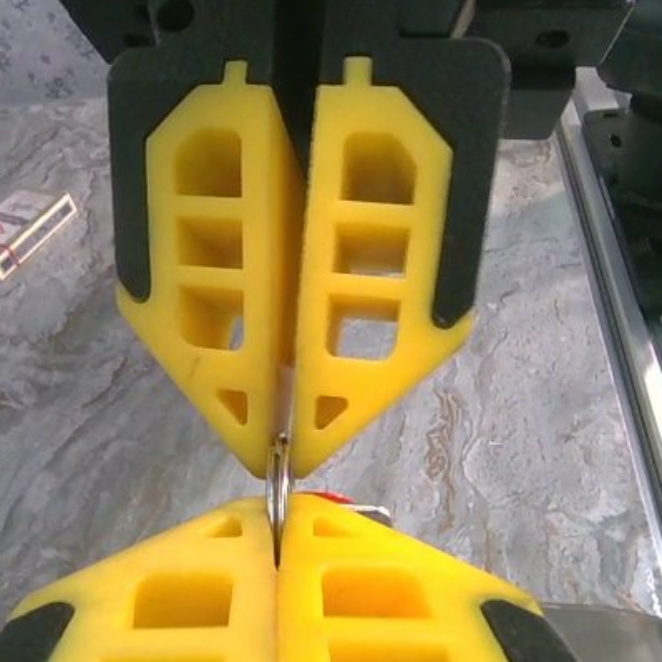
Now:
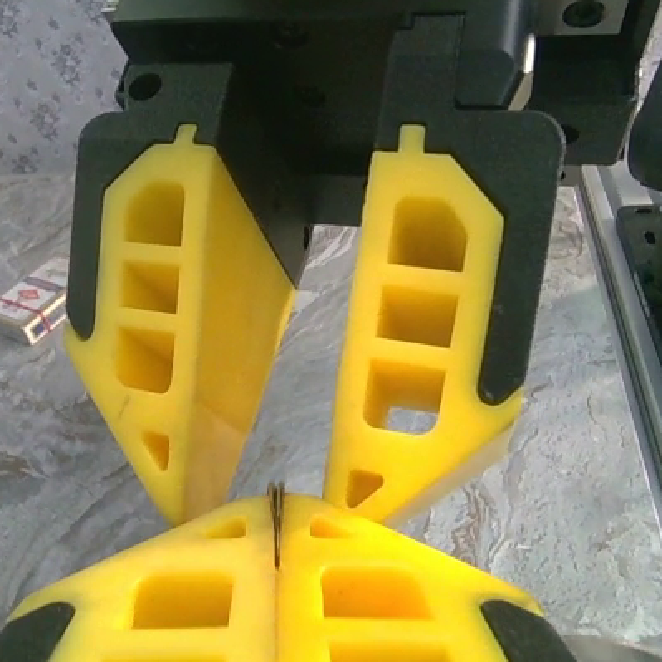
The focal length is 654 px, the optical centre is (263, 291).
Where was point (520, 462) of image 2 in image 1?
[490, 364]
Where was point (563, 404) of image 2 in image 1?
[531, 307]
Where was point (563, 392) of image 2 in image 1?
[531, 296]
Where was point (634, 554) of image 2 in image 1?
[598, 443]
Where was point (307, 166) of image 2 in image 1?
moved
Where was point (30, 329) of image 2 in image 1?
out of view
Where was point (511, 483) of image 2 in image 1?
[482, 385]
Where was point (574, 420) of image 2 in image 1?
[542, 322]
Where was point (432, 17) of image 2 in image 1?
moved
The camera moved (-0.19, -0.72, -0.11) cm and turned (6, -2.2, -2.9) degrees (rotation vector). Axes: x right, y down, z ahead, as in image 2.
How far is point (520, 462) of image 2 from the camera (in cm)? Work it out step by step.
Same point in image 1: (490, 364)
Lens distortion: small
With the camera's turn undone = (490, 364) rotated by (-6, 2.2, 2.9) degrees = (517, 448)
Parallax in y = 448 − 462 = -14 px
Pixels from centre = 448 − 291 = 157 px
Depth = (focal length × move down − pixels from centre × move ahead) / parallax = (654 × (-0.72) − 157 × (-0.11)) / (-14) = (-470.88 − (-17.27)) / (-14) = -453.61 / (-14) = 32.4 cm
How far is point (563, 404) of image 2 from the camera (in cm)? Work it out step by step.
Same point in image 1: (531, 307)
Lens distortion: small
With the camera's turn undone = (531, 307) rotated by (-6, 2.2, 2.9) degrees = (561, 391)
Parallax in y = 391 − 404 = -13 px
Pixels from centre = 391 − 291 = 100 px
Depth = (focal length × move down − pixels from centre × move ahead) / parallax = (654 × (-0.72) − 100 × (-0.11)) / (-13) = (-470.88 − (-11)) / (-13) = -459.88 / (-13) = 35.4 cm
